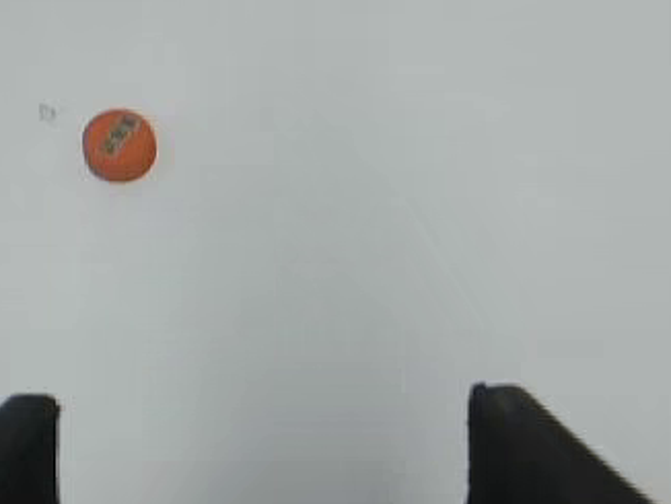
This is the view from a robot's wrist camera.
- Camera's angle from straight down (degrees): 29
